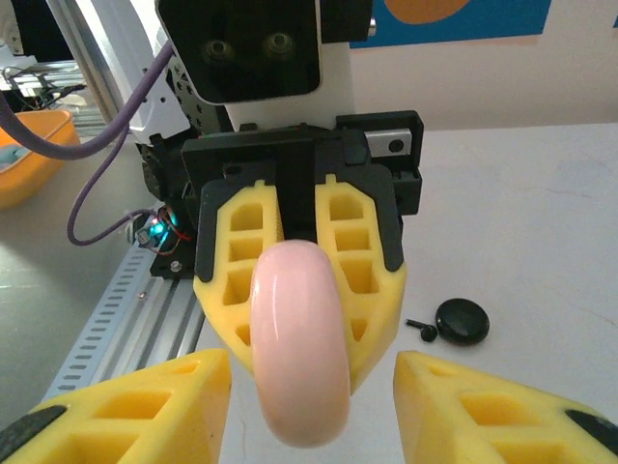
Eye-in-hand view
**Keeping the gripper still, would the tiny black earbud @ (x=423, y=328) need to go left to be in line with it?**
yes

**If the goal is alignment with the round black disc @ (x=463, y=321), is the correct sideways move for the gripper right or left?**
right

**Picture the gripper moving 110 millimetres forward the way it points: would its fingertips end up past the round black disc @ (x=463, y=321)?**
no

